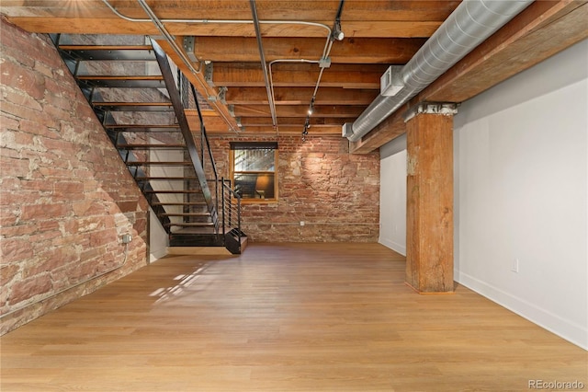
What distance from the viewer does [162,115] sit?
5.71m

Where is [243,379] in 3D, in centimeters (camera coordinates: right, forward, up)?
(-31, 182, -115)

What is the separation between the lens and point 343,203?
6855 millimetres

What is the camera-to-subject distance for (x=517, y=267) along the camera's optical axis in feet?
9.18

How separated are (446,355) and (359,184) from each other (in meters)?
5.02

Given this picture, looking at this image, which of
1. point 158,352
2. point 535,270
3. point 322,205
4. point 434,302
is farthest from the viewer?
point 322,205

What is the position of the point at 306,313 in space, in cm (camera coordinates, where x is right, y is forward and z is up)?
(12, 279, -112)

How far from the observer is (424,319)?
2656mm

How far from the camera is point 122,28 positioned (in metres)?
2.33

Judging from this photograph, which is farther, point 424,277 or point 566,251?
point 424,277

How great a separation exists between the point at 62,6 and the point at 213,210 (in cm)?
331

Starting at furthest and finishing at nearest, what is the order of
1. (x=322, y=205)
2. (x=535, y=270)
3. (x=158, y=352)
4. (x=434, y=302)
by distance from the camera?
(x=322, y=205)
(x=434, y=302)
(x=535, y=270)
(x=158, y=352)

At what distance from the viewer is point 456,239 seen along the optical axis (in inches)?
148

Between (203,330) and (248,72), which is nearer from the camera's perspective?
(203,330)

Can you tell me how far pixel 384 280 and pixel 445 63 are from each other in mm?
2669

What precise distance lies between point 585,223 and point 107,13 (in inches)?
154

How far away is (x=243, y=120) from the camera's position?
220 inches

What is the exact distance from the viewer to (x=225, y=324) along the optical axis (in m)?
2.55

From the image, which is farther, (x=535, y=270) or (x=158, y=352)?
(x=535, y=270)

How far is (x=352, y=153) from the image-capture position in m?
6.80

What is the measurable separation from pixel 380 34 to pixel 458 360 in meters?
2.54

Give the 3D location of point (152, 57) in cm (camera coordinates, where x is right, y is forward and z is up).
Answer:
(-147, 302, 143)

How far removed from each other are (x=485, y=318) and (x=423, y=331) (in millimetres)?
725
